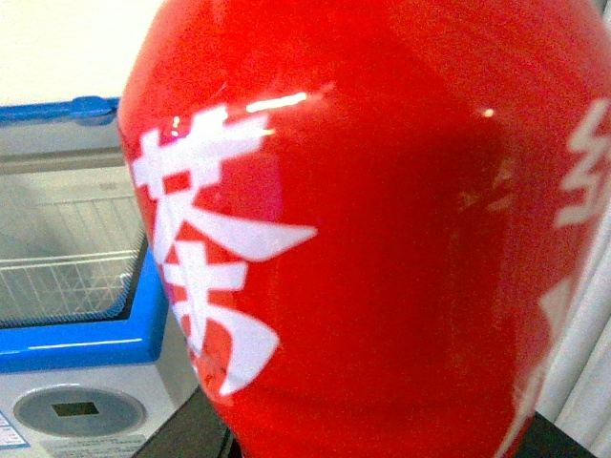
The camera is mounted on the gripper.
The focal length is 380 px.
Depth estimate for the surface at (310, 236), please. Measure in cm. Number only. 6.8
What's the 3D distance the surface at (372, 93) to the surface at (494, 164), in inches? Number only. 1.0
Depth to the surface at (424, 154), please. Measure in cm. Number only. 6.4
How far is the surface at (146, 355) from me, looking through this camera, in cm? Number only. 30.3
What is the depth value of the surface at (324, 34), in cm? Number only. 6.7
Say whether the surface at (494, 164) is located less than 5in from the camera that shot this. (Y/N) Y.
